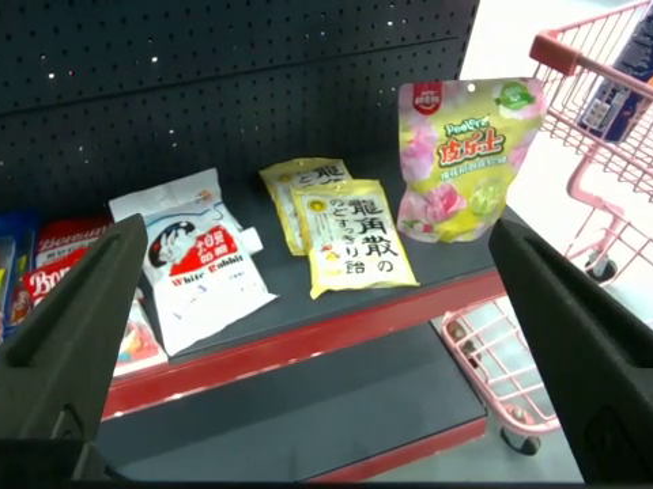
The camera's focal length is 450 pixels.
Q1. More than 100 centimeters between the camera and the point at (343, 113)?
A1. no

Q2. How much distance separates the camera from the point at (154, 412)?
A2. roughly 80.4 centimeters

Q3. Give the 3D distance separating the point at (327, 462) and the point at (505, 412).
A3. roughly 34.1 centimeters

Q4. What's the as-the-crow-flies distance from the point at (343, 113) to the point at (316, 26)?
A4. roughly 13.8 centimeters

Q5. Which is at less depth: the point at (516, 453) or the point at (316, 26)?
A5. the point at (316, 26)

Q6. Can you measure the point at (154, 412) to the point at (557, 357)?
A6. roughly 84.7 centimeters

